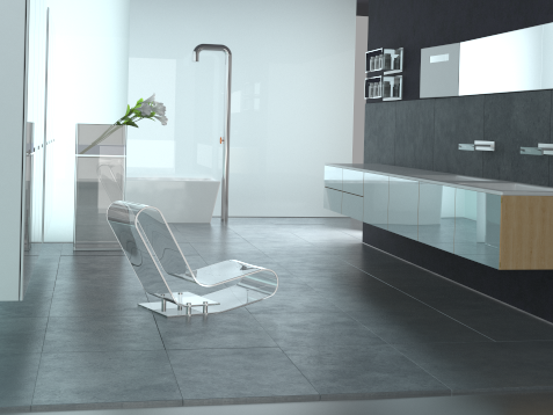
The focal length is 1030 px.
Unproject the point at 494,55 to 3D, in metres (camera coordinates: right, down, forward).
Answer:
(1.98, -1.38, 9.16)

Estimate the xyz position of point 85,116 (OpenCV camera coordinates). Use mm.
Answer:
(-2386, -1144, 12991)

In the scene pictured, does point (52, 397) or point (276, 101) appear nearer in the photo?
point (52, 397)

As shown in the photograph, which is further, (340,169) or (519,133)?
(340,169)

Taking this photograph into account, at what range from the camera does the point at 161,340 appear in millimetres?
7275

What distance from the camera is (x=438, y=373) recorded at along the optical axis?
20.9 ft

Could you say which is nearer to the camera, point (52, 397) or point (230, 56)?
point (52, 397)

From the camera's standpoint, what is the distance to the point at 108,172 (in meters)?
12.3

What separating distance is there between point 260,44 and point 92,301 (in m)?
9.17

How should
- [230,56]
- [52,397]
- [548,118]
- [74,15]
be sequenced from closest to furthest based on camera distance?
[52,397], [548,118], [74,15], [230,56]

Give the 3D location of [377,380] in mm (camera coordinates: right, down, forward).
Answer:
(605, 1032, 6186)

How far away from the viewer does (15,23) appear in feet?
21.4

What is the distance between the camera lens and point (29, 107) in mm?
6820

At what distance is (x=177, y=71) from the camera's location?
55.6ft

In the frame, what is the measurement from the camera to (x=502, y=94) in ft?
29.6

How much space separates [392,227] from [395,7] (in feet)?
11.8

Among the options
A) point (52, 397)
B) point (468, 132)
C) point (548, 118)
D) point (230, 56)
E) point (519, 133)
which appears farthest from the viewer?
point (230, 56)

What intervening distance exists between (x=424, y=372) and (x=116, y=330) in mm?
2380

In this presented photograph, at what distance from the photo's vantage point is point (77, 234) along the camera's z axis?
12.3 metres

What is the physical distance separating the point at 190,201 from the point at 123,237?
765cm

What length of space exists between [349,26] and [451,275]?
8.02 metres

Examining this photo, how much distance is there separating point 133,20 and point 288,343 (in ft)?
34.8

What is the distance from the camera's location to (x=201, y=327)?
7.75m
